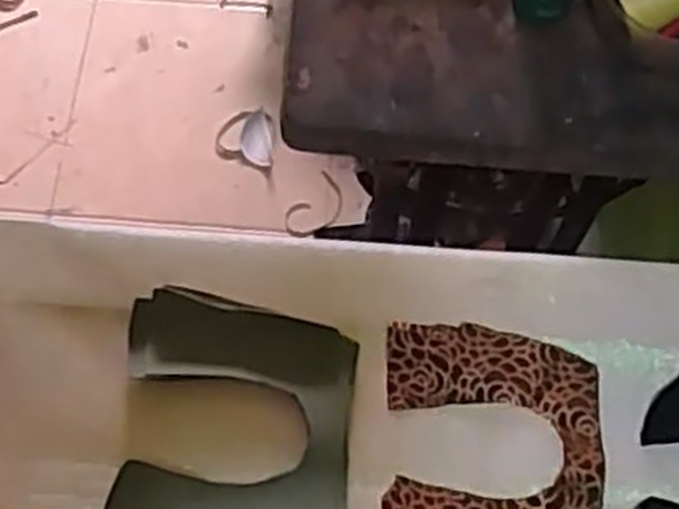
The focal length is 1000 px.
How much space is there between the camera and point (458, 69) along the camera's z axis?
0.689m

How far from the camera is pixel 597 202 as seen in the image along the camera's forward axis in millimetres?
1137

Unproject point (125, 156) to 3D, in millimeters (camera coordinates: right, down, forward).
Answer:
(-326, -149, 1531)

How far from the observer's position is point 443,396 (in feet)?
1.909

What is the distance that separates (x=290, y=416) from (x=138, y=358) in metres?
0.094

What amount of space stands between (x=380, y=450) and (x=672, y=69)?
333mm

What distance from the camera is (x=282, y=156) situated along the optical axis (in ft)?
4.972

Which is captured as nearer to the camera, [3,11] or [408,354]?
[408,354]

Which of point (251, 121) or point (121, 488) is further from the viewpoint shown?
point (251, 121)

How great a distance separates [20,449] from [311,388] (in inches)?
6.58

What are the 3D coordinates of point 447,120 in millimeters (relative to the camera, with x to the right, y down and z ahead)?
(72, -89, 672)

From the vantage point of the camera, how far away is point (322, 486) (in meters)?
0.557

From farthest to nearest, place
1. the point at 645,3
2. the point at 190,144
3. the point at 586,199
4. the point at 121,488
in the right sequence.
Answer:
the point at 190,144, the point at 586,199, the point at 645,3, the point at 121,488

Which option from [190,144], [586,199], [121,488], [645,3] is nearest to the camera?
[121,488]

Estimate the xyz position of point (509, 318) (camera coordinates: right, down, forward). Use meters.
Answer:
(0.102, 0.038, 0.599)

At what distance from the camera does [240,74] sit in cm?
160.4

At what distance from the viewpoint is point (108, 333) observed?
58.7 centimetres

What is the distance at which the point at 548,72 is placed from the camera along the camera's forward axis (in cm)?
68.6

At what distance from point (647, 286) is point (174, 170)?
103.2cm

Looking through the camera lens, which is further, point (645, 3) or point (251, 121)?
point (251, 121)

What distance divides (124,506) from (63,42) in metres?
1.232

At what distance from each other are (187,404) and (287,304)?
0.265 feet

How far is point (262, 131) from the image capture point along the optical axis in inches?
60.82
